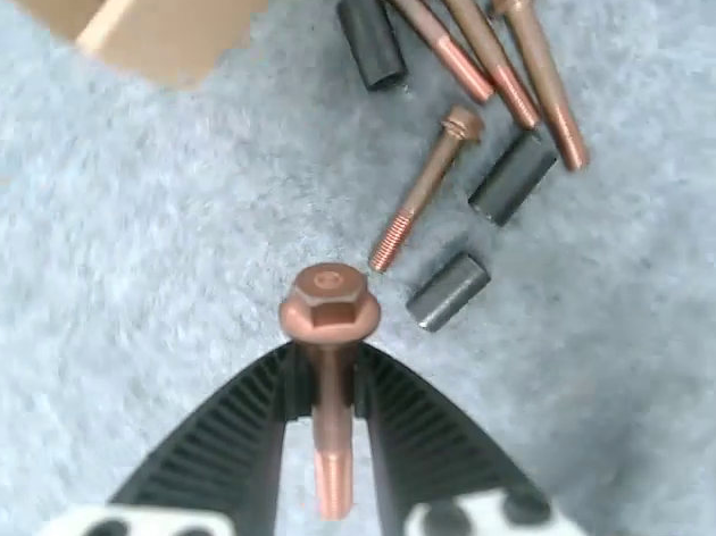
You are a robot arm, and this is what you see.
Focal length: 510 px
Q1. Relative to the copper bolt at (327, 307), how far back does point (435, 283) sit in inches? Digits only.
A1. 3.8

